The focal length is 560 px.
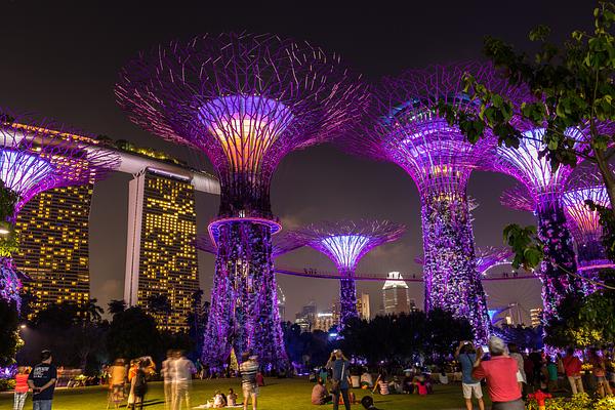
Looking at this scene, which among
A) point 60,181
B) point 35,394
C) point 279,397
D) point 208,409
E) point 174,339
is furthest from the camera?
point 174,339

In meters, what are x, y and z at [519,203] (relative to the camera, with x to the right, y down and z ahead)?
(20.79, -0.15, 54.88)

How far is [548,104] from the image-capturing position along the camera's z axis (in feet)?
21.3

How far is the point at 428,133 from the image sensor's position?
40219 mm

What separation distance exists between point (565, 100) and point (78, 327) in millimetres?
71384

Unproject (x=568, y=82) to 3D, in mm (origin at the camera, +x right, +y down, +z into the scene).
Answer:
(3124, -1467, 6691)

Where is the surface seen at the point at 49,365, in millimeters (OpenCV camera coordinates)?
(-4636, 2885, 10047)

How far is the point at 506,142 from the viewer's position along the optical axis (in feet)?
20.6

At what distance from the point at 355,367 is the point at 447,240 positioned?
1211 cm

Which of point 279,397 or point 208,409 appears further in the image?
point 279,397

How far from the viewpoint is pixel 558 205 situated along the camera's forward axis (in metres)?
39.8

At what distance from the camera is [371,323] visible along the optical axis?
51562mm

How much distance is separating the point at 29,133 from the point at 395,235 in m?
38.6

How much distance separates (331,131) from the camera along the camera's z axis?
3759 cm

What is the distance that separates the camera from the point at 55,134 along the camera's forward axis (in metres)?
38.0

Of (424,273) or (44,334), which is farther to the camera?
(44,334)

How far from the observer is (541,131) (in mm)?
36188

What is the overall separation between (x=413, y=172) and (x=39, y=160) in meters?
26.8

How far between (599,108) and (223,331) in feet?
101

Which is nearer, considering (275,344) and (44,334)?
(275,344)

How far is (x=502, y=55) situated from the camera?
7.13 meters

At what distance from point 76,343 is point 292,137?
43508 mm

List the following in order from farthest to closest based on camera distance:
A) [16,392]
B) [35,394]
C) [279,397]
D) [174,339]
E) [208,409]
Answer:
[174,339], [279,397], [208,409], [16,392], [35,394]
